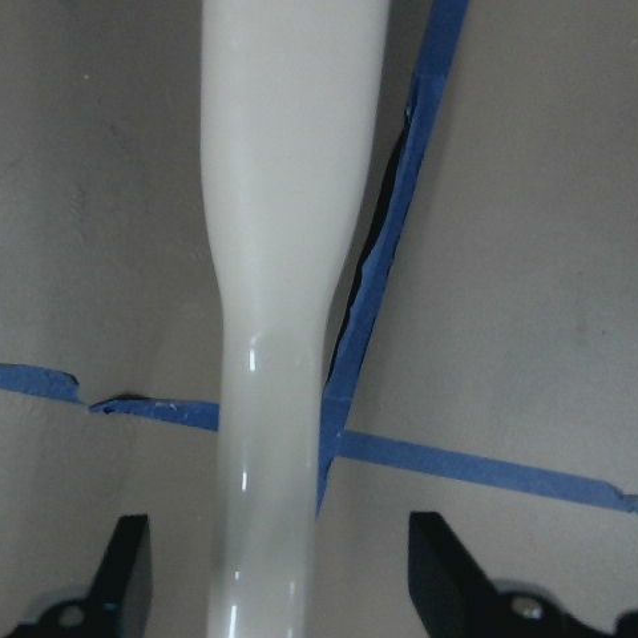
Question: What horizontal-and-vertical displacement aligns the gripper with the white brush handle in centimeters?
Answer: right 0.0 cm, up 11.6 cm

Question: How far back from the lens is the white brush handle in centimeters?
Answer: roughly 13.2 cm

